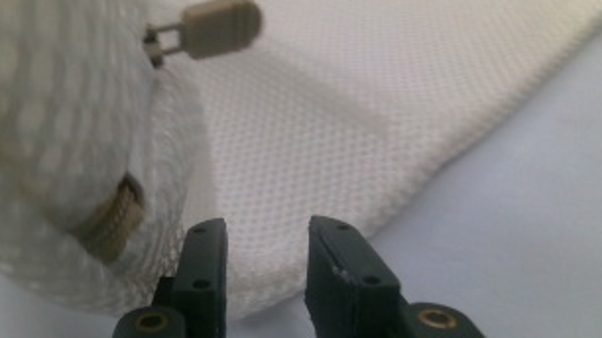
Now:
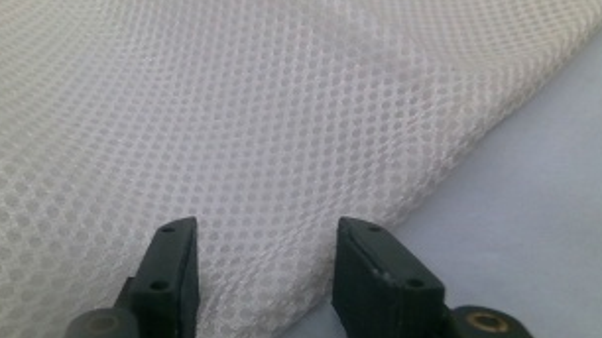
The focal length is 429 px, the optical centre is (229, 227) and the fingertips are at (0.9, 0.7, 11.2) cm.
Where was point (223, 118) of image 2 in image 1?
[222, 162]
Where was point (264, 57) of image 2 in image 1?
[256, 114]
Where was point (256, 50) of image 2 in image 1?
[250, 109]
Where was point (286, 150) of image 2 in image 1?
[271, 184]
